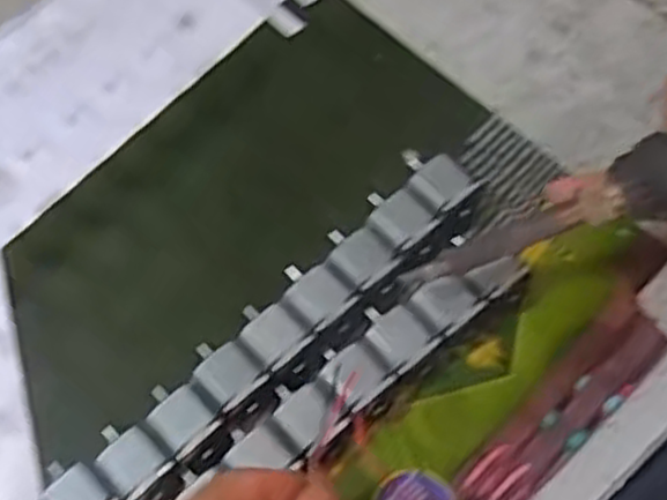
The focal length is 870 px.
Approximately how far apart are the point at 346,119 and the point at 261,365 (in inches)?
4.03

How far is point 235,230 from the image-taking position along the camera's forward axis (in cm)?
30.6

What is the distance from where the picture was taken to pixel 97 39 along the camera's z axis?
0.336 meters

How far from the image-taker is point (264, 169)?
317mm

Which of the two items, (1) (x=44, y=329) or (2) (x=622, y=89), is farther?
(2) (x=622, y=89)

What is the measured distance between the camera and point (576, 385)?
11.46 inches

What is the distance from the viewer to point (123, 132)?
0.323 metres

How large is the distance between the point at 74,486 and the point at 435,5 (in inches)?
8.90

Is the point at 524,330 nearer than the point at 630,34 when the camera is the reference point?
Yes

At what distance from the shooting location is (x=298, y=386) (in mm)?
280

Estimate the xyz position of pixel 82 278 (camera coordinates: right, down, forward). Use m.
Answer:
(-0.088, 0.010, 0.301)

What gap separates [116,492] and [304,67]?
0.171 metres

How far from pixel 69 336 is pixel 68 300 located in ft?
0.044

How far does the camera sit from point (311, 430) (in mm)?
270

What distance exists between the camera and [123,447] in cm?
26.6

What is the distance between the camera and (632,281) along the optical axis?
308 mm

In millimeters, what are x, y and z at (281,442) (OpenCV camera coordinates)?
(-16, 59, 267)

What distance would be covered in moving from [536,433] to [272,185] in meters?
0.124

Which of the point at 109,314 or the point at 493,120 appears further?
the point at 493,120

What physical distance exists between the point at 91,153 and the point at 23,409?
0.317 feet

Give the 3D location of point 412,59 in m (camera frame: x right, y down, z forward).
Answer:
(0.030, -0.074, 0.343)
